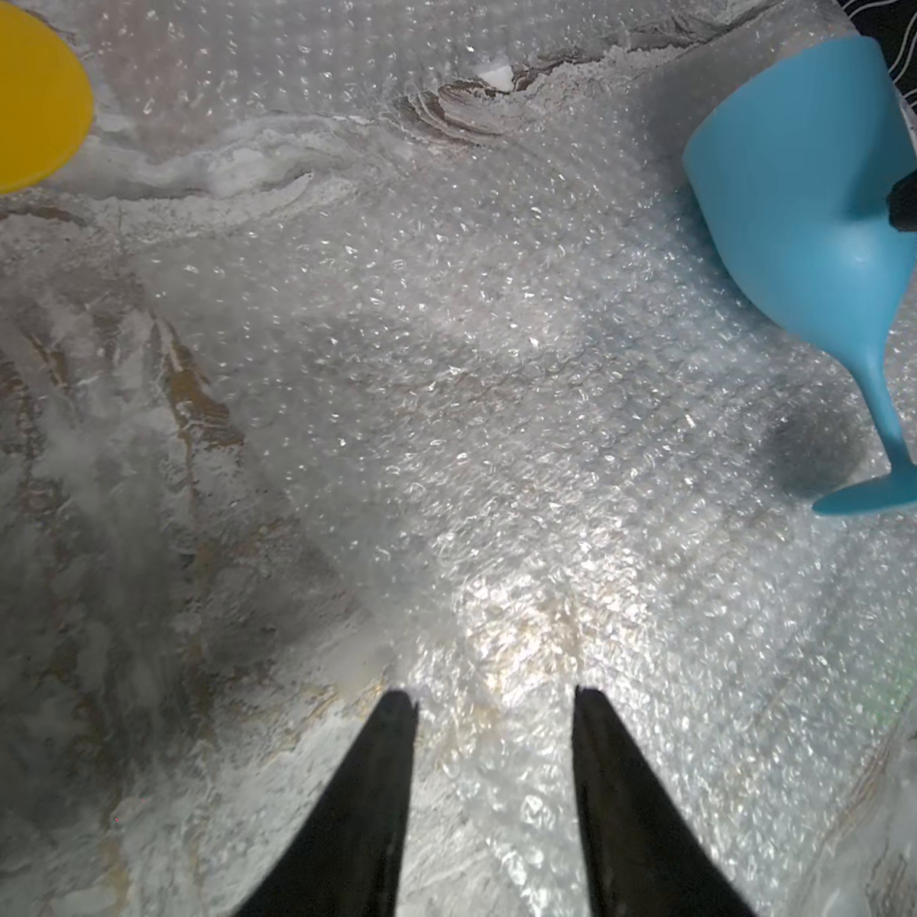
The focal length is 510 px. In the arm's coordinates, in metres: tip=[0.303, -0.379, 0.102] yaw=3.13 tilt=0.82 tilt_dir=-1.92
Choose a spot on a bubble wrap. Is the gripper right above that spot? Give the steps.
Bubble wrap: at (547, 441)
Going straight down, the gripper lands at: (416, 673)
Error right in the image ≈ 0.049 m
Error up in the image ≈ 0.082 m
Image right, in the arm's axes = (cos(yaw), sin(yaw)) = (cos(3.13), sin(3.13)) = (-1.000, 0.012)
Image up, in the arm's axes = (-sin(yaw), cos(yaw)) = (-0.012, -1.000)
Move = error right × image right + error up × image up = 0.049 × (-1.000, 0.012) + 0.082 × (-0.012, -1.000) = (-0.050, -0.081) m
New position = tip + move = (0.303, -0.379) + (-0.050, -0.081) = (0.253, -0.460) m
Distance to move = √((-0.050)² + (-0.081)²) = 0.095 m
Lined up (within 0.02 m)? 0.095 ≥ 0.02, so no
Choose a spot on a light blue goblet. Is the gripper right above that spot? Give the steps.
Light blue goblet: at (797, 154)
Going straight down, the gripper lands at: (416, 673)
Error right in the image ≈ 0.131 m
Error up in the image ≈ 0.182 m
Image right, in the arm's axes = (cos(yaw), sin(yaw)) = (cos(3.13), sin(3.13)) = (-1.000, 0.012)
Image up, in the arm's axes = (-sin(yaw), cos(yaw)) = (-0.012, -1.000)
Move = error right × image right + error up × image up = 0.131 × (-1.000, 0.012) + 0.182 × (-0.012, -1.000) = (-0.133, -0.180) m
New position = tip + move = (0.303, -0.379) + (-0.133, -0.180) = (0.170, -0.559) m
Distance to move = √((-0.133)² + (-0.180)²) = 0.224 m
Lined up (within 0.02 m)? 0.224 ≥ 0.02, so no
